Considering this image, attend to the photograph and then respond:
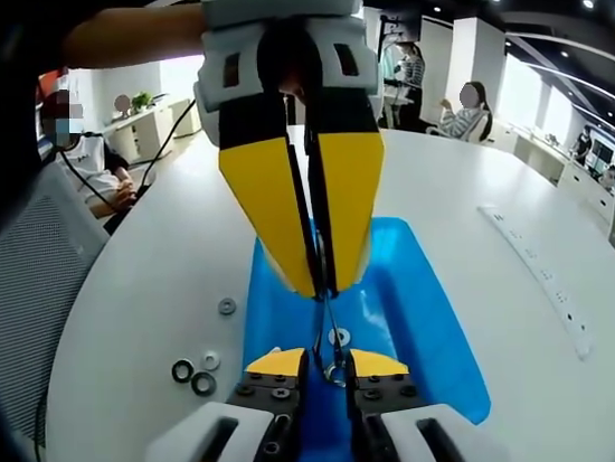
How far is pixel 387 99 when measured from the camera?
176.0 cm

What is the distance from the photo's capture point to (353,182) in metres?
0.07

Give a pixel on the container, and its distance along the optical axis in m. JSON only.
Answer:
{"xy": [423, 305], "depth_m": 0.143}

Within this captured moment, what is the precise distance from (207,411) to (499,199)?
1.650ft

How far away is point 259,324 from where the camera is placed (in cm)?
13.9

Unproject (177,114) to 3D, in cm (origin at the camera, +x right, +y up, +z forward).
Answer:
(-219.4, 194.0, 315.1)

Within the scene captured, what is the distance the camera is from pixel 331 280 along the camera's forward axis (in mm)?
66

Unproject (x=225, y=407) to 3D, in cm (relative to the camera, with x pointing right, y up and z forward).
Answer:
(-2.6, -5.2, 5.3)

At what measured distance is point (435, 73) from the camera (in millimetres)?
2926

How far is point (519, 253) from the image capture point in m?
0.22

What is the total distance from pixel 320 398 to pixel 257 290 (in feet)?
0.27

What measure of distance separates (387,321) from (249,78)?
0.18 meters

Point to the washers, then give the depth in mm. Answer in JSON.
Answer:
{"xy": [204, 385], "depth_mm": 128}

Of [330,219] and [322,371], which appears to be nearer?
[330,219]

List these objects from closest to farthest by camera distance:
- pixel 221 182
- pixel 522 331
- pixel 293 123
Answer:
pixel 522 331 < pixel 221 182 < pixel 293 123

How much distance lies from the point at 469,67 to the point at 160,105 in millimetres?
4908

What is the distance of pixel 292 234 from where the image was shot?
0.06 metres

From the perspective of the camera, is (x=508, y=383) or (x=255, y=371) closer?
(x=255, y=371)

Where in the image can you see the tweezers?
(330,319)

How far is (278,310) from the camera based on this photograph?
0.18 metres
